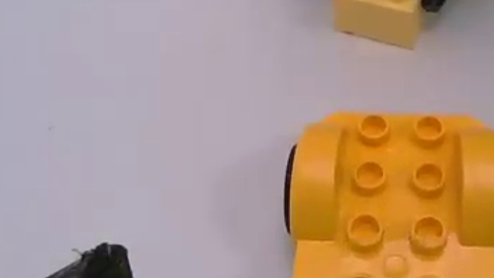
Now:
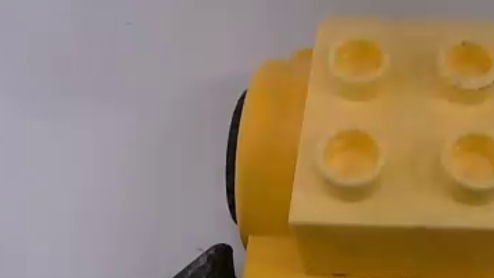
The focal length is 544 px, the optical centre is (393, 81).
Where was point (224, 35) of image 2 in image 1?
[267, 110]
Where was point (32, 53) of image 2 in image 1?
[135, 128]
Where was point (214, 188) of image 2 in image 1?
[265, 219]
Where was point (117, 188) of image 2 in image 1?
[200, 221]
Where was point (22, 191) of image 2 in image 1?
[138, 224]
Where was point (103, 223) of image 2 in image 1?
[192, 244]
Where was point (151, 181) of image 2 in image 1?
[222, 215]
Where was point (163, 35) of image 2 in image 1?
[224, 112]
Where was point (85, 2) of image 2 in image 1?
[168, 89]
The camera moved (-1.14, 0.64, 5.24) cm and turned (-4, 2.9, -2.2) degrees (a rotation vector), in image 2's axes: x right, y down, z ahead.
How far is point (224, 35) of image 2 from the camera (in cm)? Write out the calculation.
In image 1: (267, 110)
Lens distortion: small
Corrected for the turn = (267, 110) rotated by (4, -2.9, 2.2) degrees = (237, 67)
Parallax in y = 67 - 35 = 32 px
Pixels from centre = 67 - 81 = -14 px
Depth = (focal length · move down - pixels from centre · move ahead) / parallax = (544 · 0.64 - (-14) · 5.24) / 32 = (348.16 - (-73.36)) / 32 = 421.52 / 32 = 13.2 cm
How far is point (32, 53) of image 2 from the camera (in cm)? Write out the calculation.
In image 1: (135, 128)
Lens distortion: too large to triangulate
Depth by eye ≈ 13.0 cm
